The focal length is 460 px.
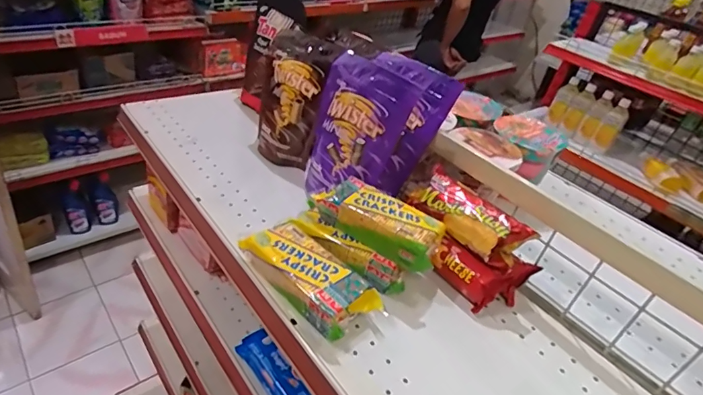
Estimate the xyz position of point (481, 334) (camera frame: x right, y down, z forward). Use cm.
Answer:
(14.6, 15.7, 56.8)

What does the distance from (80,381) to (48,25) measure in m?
1.146

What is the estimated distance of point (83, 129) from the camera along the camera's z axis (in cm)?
158.5

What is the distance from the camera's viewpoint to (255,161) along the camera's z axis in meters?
1.032

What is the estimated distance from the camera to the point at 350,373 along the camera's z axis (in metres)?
0.481

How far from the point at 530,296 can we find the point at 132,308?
1.445m

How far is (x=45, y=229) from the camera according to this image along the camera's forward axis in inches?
62.46

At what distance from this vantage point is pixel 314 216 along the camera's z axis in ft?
1.973

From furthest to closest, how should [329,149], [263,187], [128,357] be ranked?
[128,357] > [263,187] > [329,149]

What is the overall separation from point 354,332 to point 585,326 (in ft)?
0.988

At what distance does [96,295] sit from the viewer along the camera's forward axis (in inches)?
63.05

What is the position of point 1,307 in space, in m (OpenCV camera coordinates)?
(-1.215, 0.386, 1.465)

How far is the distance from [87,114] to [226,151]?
0.921 metres

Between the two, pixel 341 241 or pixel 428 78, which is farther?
pixel 428 78

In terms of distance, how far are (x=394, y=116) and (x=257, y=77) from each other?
1.209 ft

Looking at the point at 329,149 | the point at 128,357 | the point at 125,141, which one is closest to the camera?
the point at 329,149

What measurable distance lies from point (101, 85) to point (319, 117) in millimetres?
1243

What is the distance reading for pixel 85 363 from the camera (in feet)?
4.760

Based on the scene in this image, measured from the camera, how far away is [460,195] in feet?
1.989

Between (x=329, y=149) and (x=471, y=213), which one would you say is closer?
(x=471, y=213)

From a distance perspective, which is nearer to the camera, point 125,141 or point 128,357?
point 128,357

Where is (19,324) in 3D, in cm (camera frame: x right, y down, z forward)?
(-114.4, 44.0, 146.2)

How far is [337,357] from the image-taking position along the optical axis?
0.490m
